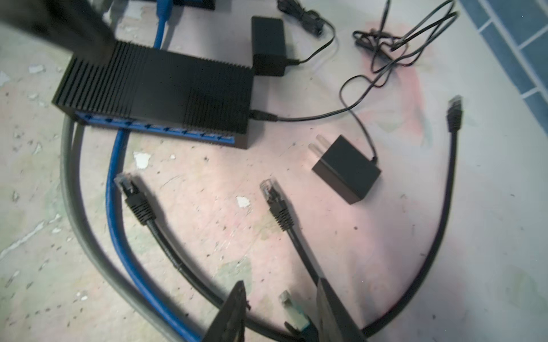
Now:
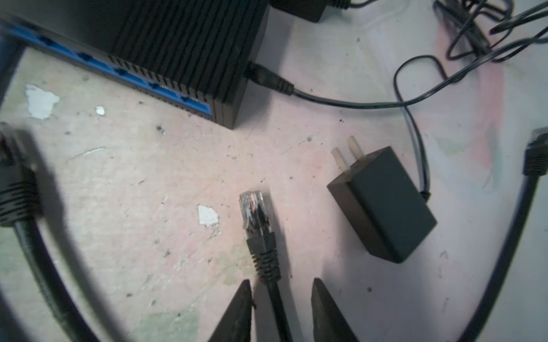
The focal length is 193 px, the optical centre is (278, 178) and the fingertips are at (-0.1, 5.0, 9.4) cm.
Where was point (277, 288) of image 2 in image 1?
[293, 230]
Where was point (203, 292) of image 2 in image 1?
[250, 246]
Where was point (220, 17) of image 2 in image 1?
[231, 91]
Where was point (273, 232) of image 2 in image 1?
[284, 200]
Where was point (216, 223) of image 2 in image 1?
[249, 205]
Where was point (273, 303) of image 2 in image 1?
[292, 240]
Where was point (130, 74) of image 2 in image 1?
[189, 132]
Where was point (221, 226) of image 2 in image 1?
[252, 206]
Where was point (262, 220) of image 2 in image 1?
[275, 194]
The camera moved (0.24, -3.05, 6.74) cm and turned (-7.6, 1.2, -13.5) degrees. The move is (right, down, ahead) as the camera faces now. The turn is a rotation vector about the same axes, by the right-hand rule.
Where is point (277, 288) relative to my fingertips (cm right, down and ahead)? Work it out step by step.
In image 1: (293, 230)
Lens distortion: small
Corrected for the turn = (293, 230) rotated by (7.6, -1.2, 13.5) degrees = (279, 205)
Disparity in y = 205 - 288 = -83 px
Pixels from centre = 205 - 178 = 27 px
Depth = (focal length · move down - pixels from centre · move ahead) / disparity = (193 · (-3.05) - 27 · 6.74) / (-83) = (-588.65 - 181.98) / (-83) = -770.63 / (-83) = 9.3 cm
Right of the camera ≈ 0.0 cm
Down from the camera ≈ 4.9 cm
Offset = (right, down, depth) - fingertips = (0.0, 4.9, 9.3) - (-0.1, 5.0, 9.4) = (0.1, -0.1, -0.1) cm
Would the fingertips close on that exact spot? yes
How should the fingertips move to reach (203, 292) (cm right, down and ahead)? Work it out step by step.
In image 1: (250, 246)
Lens distortion: small
Corrected for the turn = (250, 246) rotated by (7.6, -1.2, 13.5) degrees = (235, 210)
Disparity in y = 210 - 292 = -82 px
Pixels from centre = 210 - 178 = 32 px
Depth = (focal length · move down - pixels from centre · move ahead) / disparity = (193 · (-3.05) - 32 · 6.74) / (-82) = (-588.65 - 215.68) / (-82) = -804.33 / (-82) = 9.8 cm
Right of the camera ≈ -3.8 cm
Down from the camera ≈ 5.4 cm
Offset = (right, down, depth) - fingertips = (-3.8, 5.4, 9.8) - (-0.1, 5.0, 9.4) = (-3.7, 0.4, 0.4) cm
Would the fingertips close on that exact spot? maybe
